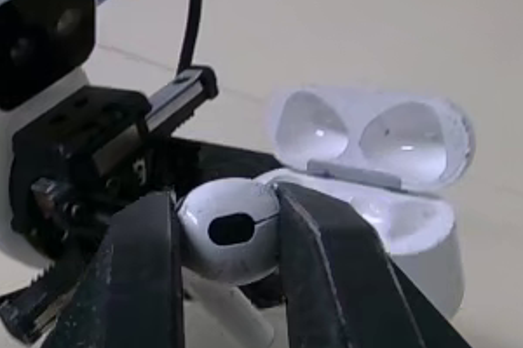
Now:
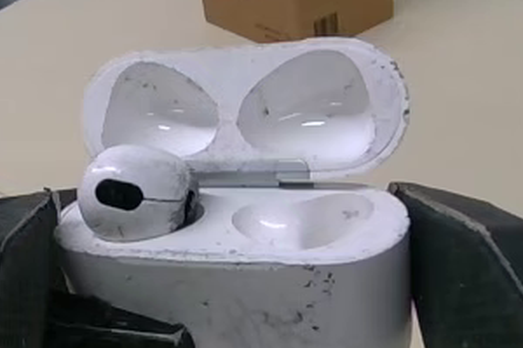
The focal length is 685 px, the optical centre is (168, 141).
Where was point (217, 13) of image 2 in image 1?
out of view
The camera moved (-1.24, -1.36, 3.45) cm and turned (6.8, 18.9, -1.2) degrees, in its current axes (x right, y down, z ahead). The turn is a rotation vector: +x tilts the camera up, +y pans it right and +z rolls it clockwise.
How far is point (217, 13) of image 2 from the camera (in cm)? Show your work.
Same point in image 1: out of view, so can't triangulate
Depth ≈ 61.8 cm
